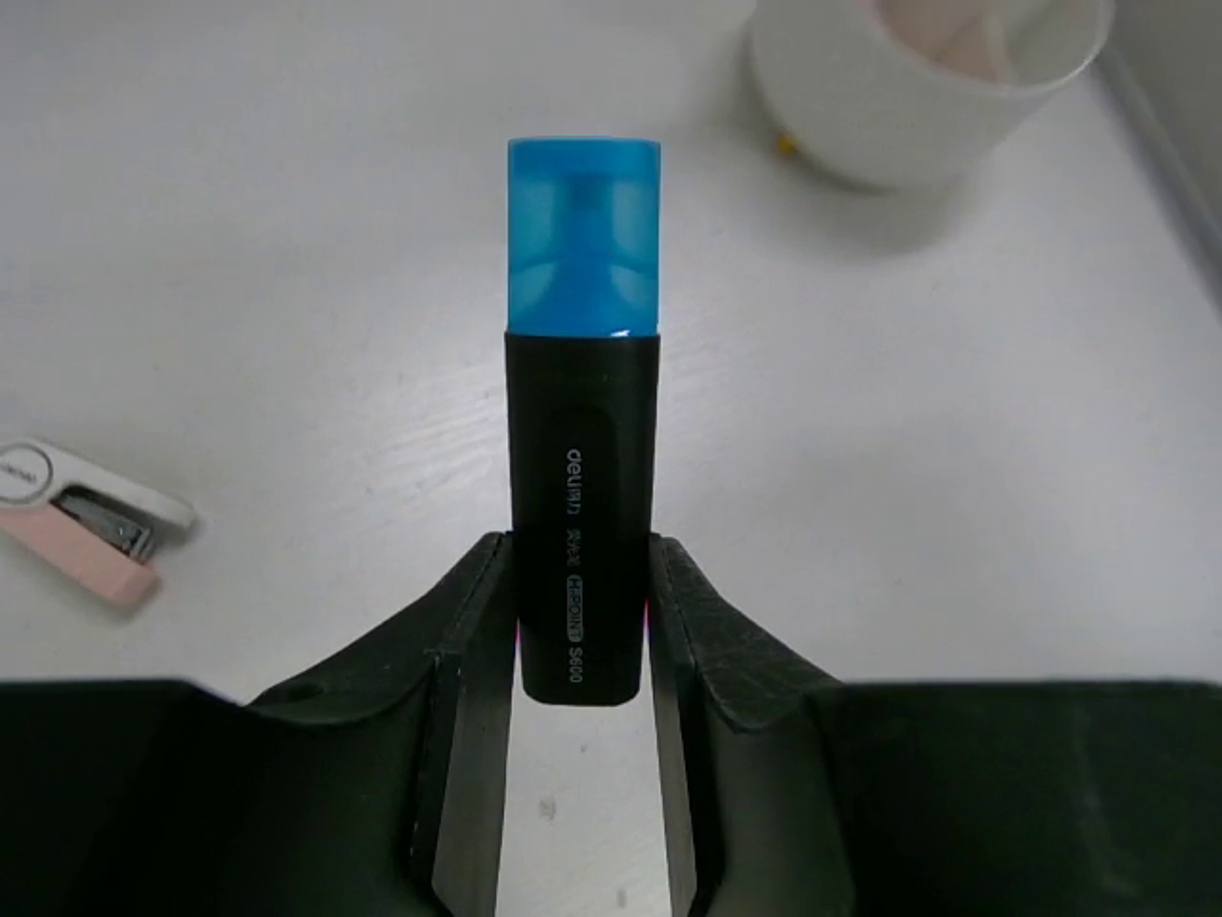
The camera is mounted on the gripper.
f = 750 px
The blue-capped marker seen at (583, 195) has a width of 1 in.
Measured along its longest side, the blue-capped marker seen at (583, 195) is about 4 in.
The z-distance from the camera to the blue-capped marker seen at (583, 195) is 5 in.
